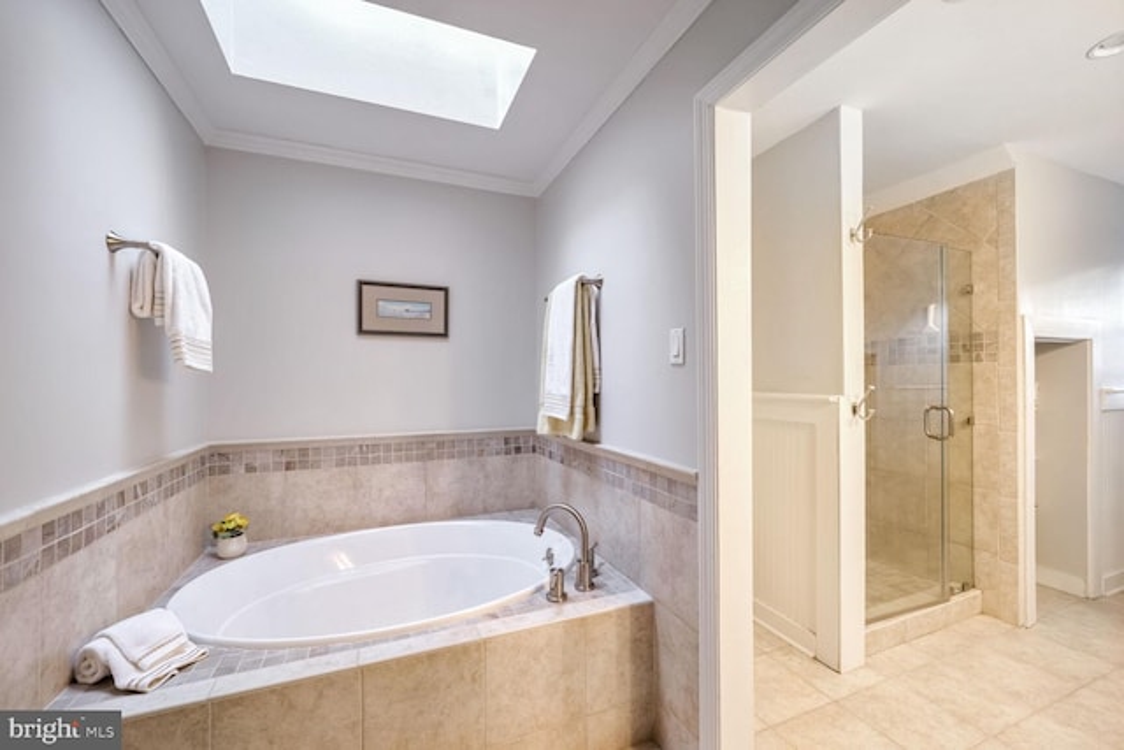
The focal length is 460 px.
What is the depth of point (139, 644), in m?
1.237
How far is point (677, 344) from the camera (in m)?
1.528
